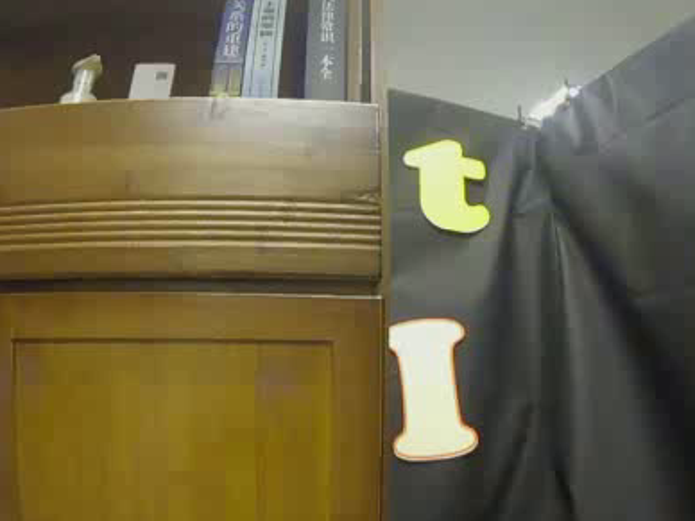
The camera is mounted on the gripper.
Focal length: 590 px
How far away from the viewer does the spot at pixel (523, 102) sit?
155.9 cm
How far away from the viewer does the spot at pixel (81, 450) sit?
32.1 cm
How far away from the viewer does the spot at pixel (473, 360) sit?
127.0 cm
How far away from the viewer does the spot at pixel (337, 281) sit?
37.5 cm
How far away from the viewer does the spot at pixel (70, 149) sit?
37.1 cm
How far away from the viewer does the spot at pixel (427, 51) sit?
156.2 cm
